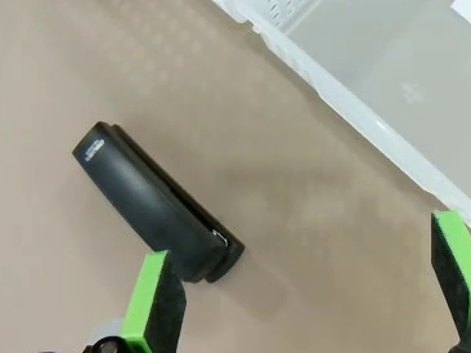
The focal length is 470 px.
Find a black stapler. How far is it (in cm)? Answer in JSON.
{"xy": [167, 218], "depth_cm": 24.4}
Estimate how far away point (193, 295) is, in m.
0.281
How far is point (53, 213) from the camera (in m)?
0.292
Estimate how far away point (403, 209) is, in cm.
29.0
